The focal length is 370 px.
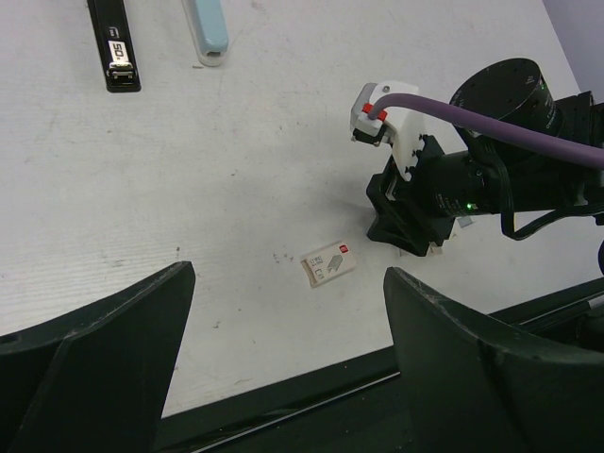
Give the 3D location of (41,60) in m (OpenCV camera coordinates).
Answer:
(-0.248, -0.162, 0.351)

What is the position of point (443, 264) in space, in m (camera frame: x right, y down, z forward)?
(0.178, 0.042, 0.460)

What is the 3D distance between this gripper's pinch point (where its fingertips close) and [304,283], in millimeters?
241

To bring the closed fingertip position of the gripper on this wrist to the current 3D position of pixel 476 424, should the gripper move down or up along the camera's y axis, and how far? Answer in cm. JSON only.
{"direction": "down", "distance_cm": 2.0}

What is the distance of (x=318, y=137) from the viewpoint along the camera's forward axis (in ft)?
1.45

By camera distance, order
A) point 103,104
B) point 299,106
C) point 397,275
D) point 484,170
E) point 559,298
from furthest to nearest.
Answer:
point 559,298, point 299,106, point 103,104, point 484,170, point 397,275

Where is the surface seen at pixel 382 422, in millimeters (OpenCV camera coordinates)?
(85, 197, 378)

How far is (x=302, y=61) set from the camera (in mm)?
465

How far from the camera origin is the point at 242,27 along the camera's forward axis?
0.45 m

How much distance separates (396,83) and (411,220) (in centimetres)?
12.2

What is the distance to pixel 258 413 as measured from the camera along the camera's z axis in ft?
1.11

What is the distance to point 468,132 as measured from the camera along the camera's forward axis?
23.9cm

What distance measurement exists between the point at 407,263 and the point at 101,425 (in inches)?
15.62

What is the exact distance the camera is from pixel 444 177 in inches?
12.00

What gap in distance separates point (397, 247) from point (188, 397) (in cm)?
27.6

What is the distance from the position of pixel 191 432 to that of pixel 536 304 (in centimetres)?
46.2

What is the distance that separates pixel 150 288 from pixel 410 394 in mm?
85

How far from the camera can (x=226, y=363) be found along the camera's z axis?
1.116ft

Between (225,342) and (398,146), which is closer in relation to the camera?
(398,146)

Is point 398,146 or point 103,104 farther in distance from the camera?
point 103,104

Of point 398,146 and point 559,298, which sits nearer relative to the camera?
point 398,146

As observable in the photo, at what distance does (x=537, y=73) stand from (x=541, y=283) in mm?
391

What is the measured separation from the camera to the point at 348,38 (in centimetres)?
50.5

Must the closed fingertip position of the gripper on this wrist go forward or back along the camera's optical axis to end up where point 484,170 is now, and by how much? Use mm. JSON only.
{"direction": "forward", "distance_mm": 120}

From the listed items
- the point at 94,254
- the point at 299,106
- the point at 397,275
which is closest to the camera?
the point at 397,275

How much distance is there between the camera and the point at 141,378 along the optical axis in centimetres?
10.3

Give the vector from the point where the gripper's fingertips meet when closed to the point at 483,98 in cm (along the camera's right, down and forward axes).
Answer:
(12.1, -10.1, 8.3)
